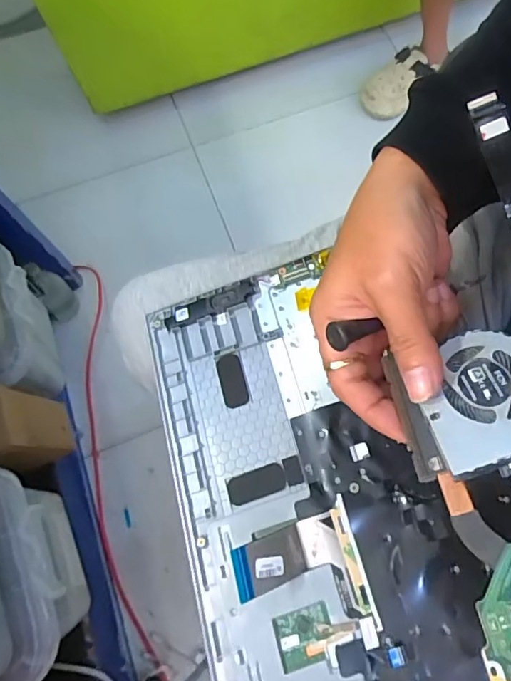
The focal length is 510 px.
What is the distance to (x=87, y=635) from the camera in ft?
2.709

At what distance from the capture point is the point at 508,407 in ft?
0.796

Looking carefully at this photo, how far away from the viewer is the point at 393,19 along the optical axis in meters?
1.191

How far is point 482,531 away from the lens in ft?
0.755

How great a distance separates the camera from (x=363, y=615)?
0.334 meters

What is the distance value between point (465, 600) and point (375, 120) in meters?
1.134

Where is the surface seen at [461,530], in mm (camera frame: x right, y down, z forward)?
(94, 84, 235)

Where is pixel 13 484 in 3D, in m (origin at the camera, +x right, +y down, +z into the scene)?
(-0.284, 0.165, 0.678)

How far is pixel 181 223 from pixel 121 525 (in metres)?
0.690

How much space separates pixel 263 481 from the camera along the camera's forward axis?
37.2cm

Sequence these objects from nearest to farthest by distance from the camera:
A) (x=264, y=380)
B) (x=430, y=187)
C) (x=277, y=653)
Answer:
(x=430, y=187), (x=277, y=653), (x=264, y=380)

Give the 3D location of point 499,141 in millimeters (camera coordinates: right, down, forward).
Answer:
(138, -113, 263)

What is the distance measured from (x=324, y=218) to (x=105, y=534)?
2.854 feet

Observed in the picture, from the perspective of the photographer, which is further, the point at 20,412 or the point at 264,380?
the point at 20,412

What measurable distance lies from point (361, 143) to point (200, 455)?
3.460 feet

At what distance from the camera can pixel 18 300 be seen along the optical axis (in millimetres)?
775

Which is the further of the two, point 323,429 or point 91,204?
point 91,204

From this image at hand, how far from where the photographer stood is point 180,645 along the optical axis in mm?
922

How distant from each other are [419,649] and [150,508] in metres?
0.730

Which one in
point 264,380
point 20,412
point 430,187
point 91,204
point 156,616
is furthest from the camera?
point 91,204

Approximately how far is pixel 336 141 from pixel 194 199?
38.0 cm

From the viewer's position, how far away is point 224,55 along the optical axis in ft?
4.161
